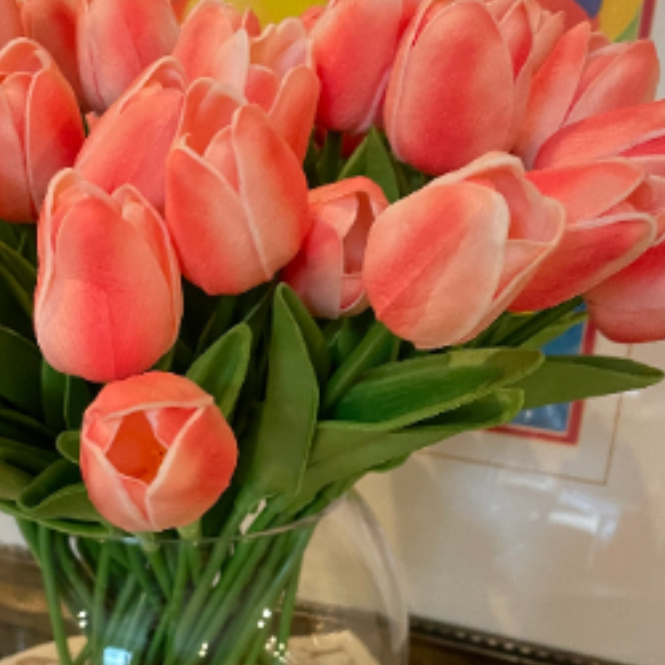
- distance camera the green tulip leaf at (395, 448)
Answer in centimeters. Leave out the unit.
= 54.5
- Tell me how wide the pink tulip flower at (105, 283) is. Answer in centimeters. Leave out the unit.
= 4.1
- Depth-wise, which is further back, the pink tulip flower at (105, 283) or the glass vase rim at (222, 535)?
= glass vase rim
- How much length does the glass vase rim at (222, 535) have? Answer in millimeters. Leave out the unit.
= 111
